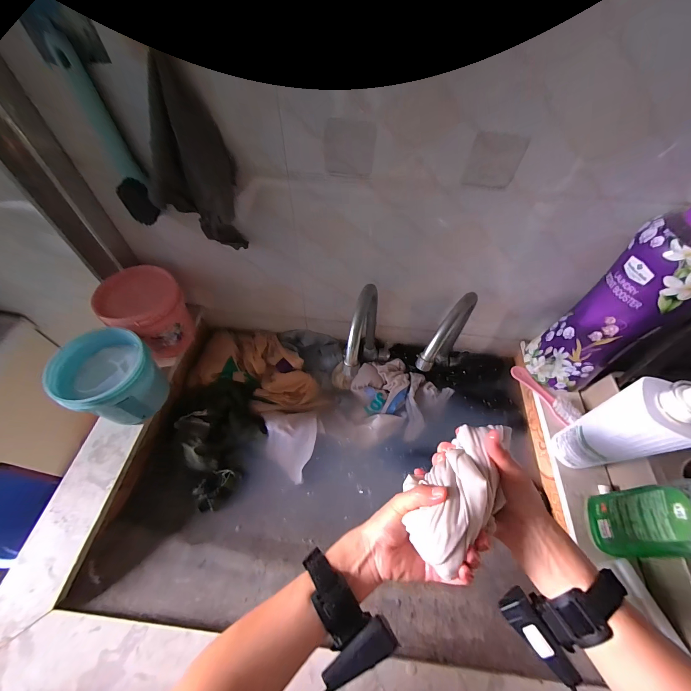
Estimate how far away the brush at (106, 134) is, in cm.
36.9
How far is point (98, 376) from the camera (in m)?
0.415
